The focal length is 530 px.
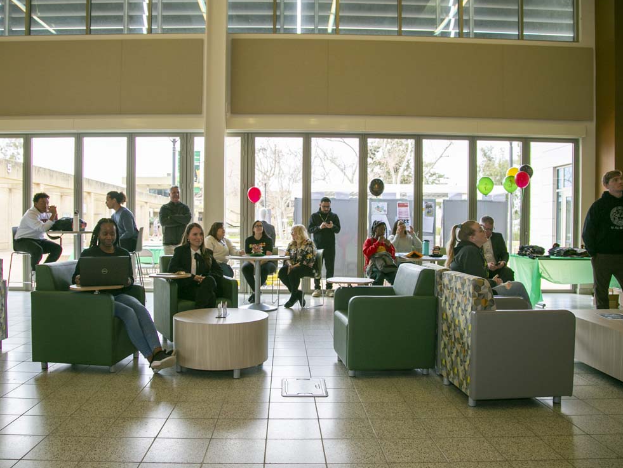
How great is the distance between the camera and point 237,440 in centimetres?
299

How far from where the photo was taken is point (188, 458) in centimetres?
275

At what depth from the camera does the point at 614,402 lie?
3.83 m

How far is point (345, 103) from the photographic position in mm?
9131

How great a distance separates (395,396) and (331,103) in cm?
627

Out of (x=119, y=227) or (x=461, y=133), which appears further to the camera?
(x=461, y=133)

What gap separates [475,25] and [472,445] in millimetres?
8418

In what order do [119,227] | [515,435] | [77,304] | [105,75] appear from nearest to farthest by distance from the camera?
[515,435] → [77,304] → [119,227] → [105,75]

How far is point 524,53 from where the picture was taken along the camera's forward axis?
31.0 feet

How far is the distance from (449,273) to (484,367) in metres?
0.79

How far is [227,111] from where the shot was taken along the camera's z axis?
8863mm

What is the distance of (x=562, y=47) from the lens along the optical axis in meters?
9.52

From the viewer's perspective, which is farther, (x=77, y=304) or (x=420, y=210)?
(x=420, y=210)

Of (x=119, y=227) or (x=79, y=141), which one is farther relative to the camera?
(x=79, y=141)

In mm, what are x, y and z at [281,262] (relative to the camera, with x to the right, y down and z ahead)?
(-525, 505, 9185)

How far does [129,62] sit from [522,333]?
314 inches

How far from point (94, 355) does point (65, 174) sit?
6.08 m

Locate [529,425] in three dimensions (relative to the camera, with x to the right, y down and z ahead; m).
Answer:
(1.36, 1.19, 3.33)

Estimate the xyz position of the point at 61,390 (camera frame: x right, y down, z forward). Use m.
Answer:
(-1.86, 1.16, 3.83)

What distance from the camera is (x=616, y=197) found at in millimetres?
5514

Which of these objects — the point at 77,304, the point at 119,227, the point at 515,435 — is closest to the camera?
the point at 515,435

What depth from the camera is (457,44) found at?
9350mm

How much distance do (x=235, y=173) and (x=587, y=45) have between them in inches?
260
